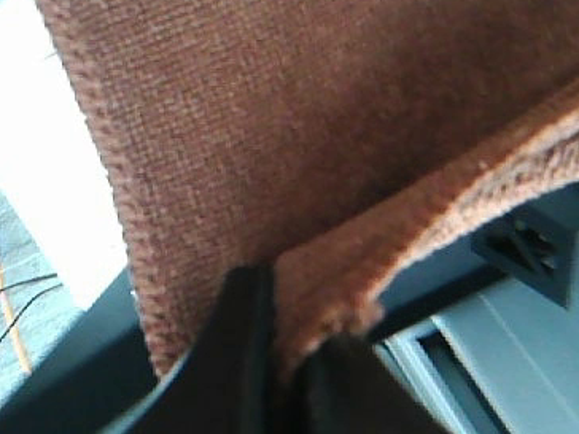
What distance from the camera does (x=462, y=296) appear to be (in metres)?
0.37

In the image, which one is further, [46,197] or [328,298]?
[46,197]

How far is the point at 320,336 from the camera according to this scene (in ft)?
0.32

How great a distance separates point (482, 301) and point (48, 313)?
1.25 metres

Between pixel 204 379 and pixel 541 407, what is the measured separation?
0.32m

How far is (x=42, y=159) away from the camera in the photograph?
1.494ft

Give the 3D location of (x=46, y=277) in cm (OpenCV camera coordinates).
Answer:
(-43.6, 10.7, 143.0)

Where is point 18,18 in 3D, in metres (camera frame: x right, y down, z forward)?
(-0.134, -0.097, 0.376)

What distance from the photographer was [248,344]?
9.5 centimetres

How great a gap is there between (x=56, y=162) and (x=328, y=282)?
0.38 metres

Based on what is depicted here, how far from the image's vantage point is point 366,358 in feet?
0.30

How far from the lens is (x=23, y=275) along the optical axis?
1.43m

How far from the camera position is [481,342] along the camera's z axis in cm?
38.3

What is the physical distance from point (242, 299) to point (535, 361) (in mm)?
296

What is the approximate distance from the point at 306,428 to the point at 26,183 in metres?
0.42

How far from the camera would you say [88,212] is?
50.0 cm

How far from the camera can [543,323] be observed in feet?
1.22

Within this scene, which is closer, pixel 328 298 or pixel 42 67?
pixel 328 298

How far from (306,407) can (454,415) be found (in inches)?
13.16

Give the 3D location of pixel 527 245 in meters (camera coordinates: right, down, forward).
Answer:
(0.092, 0.011, 0.310)
